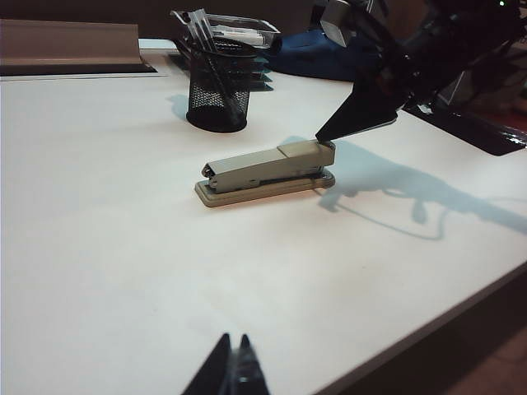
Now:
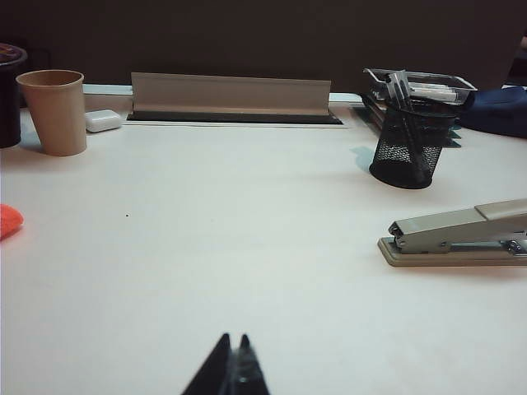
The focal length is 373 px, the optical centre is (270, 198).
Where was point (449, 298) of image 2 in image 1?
[260, 226]
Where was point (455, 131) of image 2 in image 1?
[266, 74]
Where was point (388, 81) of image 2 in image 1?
[188, 20]
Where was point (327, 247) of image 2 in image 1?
[141, 200]
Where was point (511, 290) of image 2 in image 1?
[312, 209]
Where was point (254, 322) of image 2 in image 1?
[54, 294]
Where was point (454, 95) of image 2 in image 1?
[262, 38]
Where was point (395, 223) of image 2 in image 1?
[207, 164]
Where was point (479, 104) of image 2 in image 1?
[286, 48]
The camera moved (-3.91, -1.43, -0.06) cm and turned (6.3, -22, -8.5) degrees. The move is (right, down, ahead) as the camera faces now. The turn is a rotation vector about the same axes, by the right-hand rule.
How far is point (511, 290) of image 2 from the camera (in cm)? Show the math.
Match in image 1: (312, 209)
Lens distortion: small
Corrected for the turn = (312, 209) rotated by (-6.3, 22, 8.5) degrees = (467, 274)
Shift in x = 467 - 511 = -44 px
Pixels from centre = 467 - 270 = 197 px
Depth = (focal length * move right - pixels from centre * move ahead) / shift = (373 * (-3.91) - 197 * (-0.06)) / (-44) = (-1458.43 - (-11.82)) / (-44) = -1446.61 / (-44) = 32.9 cm
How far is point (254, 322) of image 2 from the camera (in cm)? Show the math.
Match in image 1: (54, 294)
Lens distortion: small
Corrected for the turn = (54, 294) rotated by (-6.3, 22, 8.5) degrees = (201, 303)
Shift in x = 201 - 254 = -53 px
Pixels from centre = 201 - 270 = -69 px
Depth = (focal length * move right - pixels from centre * move ahead) / shift = (373 * (-3.91) - (-69) * (-0.06)) / (-53) = (-1458.43 - 4.14) / (-53) = -1462.57 / (-53) = 27.6 cm
